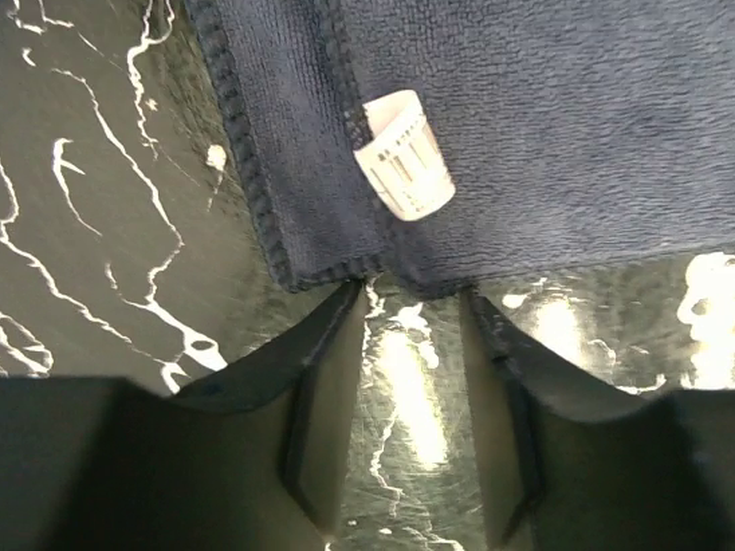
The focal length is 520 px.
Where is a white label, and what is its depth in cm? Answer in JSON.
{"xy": [405, 157], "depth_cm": 11.8}
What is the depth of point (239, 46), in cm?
11.0
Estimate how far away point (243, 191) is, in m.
0.134
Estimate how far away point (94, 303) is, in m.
0.153
